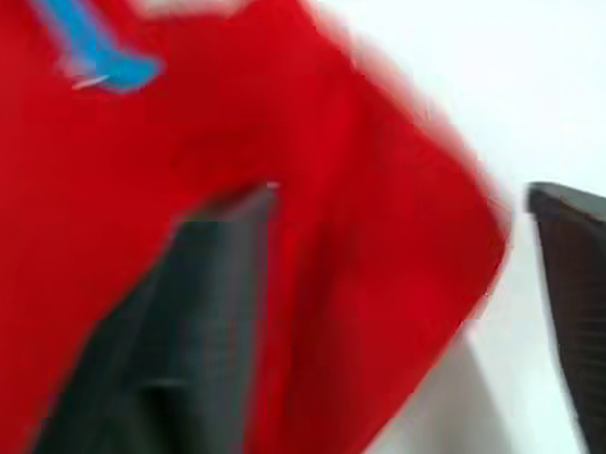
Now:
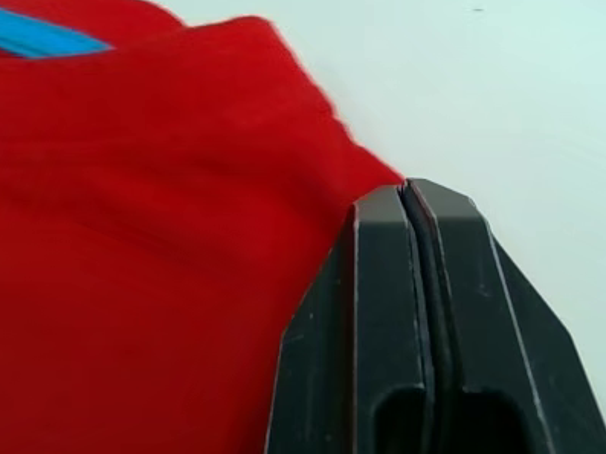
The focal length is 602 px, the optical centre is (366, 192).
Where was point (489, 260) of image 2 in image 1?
on the gripper
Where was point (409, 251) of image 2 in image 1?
on the gripper
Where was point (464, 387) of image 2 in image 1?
on the gripper
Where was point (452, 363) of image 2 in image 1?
on the gripper
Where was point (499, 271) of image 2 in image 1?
on the gripper
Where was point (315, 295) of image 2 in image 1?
on the gripper
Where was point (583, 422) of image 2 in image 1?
on the gripper
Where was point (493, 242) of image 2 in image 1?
on the gripper
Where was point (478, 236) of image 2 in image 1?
on the gripper
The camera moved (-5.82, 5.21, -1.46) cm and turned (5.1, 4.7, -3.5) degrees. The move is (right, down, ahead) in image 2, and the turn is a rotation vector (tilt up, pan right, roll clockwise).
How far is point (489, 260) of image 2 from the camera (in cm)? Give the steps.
In image 1: it moves with the camera, so can't triangulate
Depth by eye ≈ 6.8 cm
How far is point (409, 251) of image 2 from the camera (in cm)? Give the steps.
In image 1: it moves with the camera, so can't triangulate
Depth by eye ≈ 7.0 cm
